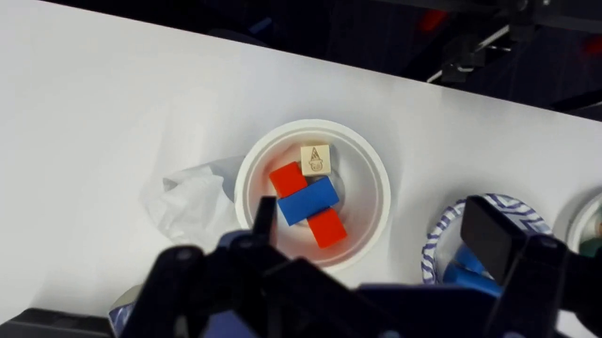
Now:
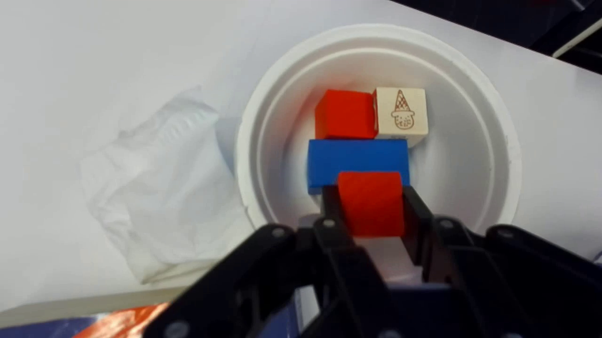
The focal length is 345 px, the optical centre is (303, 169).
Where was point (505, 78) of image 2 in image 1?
[396, 103]
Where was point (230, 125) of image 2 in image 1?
[227, 164]
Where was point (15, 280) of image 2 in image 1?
[123, 274]
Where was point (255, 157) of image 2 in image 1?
[247, 192]
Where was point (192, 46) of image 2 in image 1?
[192, 115]
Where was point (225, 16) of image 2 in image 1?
[209, 90]
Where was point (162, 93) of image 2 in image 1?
[180, 149]
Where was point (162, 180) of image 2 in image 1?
[199, 212]
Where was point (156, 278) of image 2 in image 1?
hidden
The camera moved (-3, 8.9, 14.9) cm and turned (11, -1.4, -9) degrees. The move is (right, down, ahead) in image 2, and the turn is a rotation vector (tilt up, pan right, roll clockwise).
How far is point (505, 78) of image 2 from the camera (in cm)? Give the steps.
Same point in image 1: (396, 103)
Lens distortion: small
Without the rotation = (396, 103) rotated by (-11, 1.4, 9) degrees = (408, 185)
Parallax in y = 185 - 78 = 107 px
Pixels from centre = 185 - 169 = 16 px
Depth = (focal length * move down - pixels from centre * move ahead) / parallax = (345 * 8.9 - 16 * 14.9) / 107 = (3070.5 - 238.4) / 107 = 2832.1 / 107 = 26.5 cm
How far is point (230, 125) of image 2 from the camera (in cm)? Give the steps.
Same point in image 1: (227, 164)
Lens distortion: small
Without the rotation = (227, 164) rotated by (-11, 1.4, 9) degrees = (231, 219)
Parallax in y = 219 - 125 = 94 px
Pixels from centre = 219 - 169 = 50 px
Depth = (focal length * move down - pixels from centre * move ahead) / parallax = (345 * 8.9 - 50 * 14.9) / 94 = (3070.5 - 745) / 94 = 2325.5 / 94 = 24.7 cm
